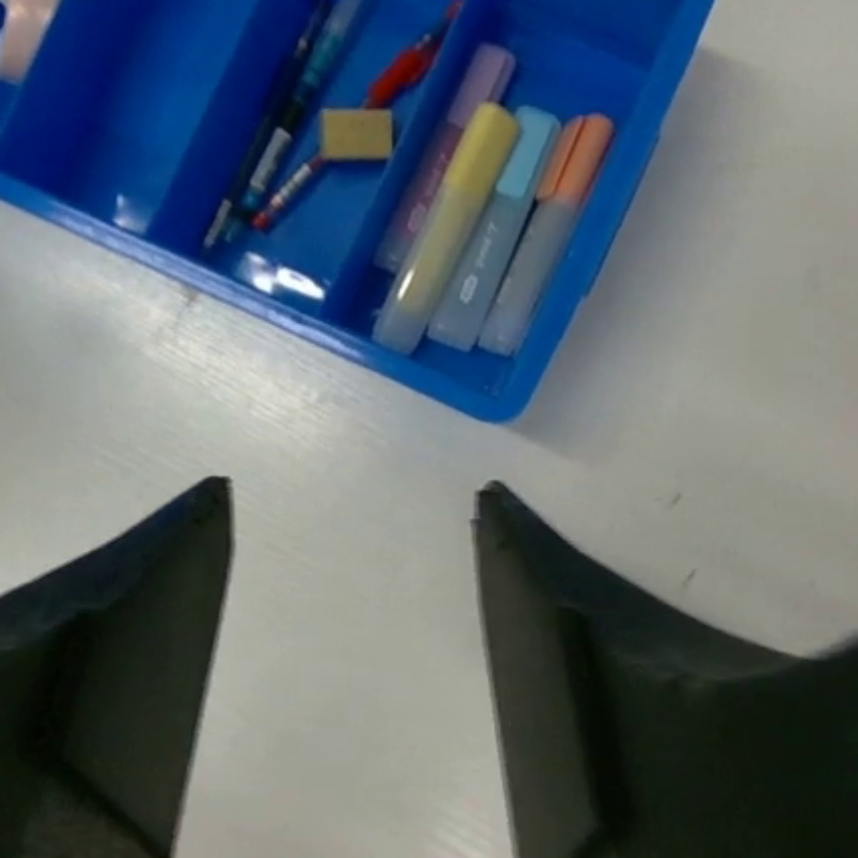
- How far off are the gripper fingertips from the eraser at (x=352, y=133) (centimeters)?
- About 25.9 centimeters from the eraser at (x=352, y=133).
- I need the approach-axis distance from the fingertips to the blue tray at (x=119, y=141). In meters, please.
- 0.274 meters.
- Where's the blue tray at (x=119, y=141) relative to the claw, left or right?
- Left, judging by the image.
